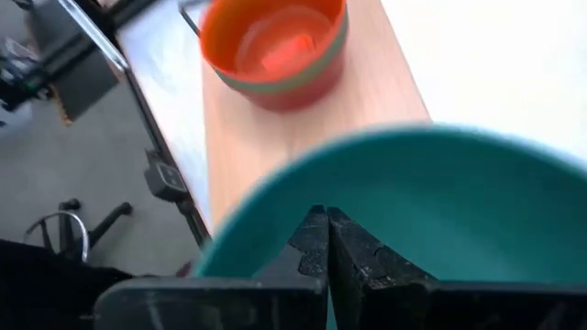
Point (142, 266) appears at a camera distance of 139.5 cm.
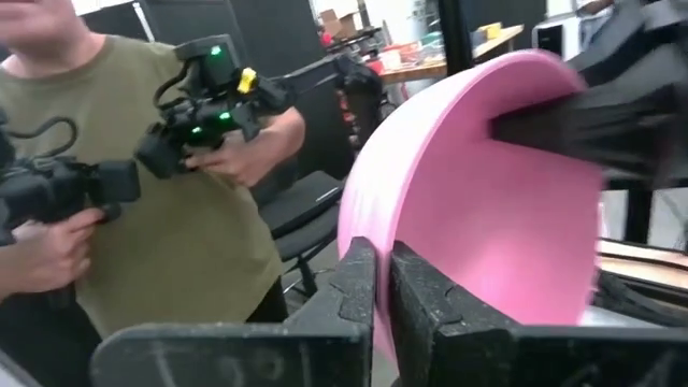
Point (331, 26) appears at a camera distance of 403.3 cm.
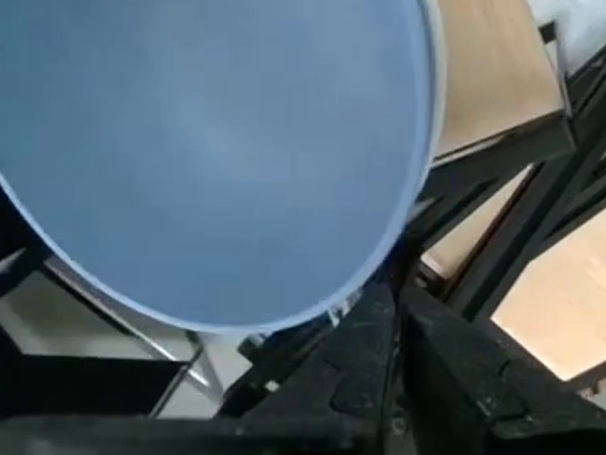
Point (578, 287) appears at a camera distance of 39.3 cm.
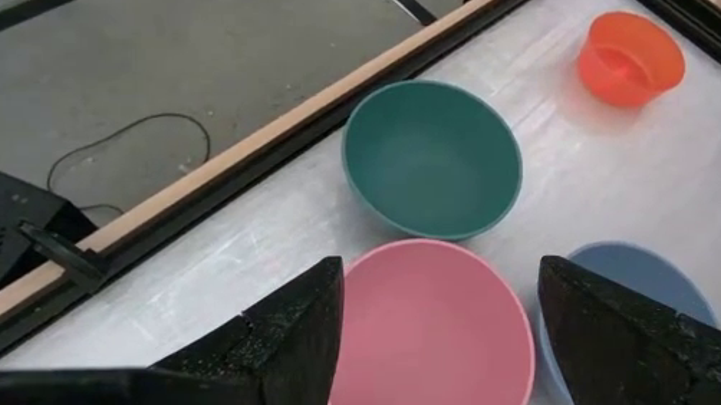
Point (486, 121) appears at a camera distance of 40.8 cm.
